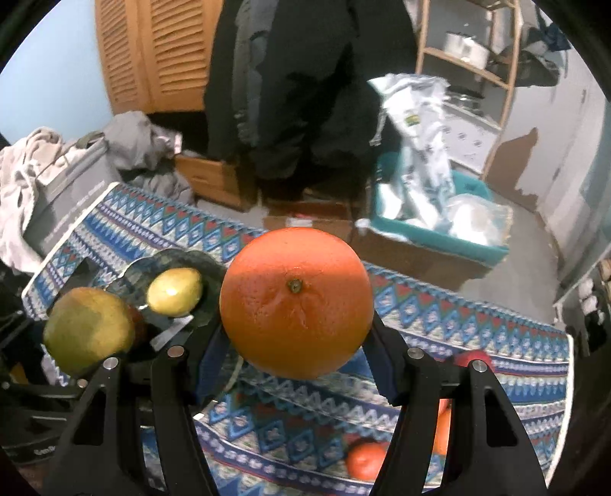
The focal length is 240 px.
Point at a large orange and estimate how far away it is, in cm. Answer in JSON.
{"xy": [298, 298], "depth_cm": 8.3}
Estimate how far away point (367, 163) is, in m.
0.527
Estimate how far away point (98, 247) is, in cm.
35.5
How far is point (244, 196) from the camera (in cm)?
86.1
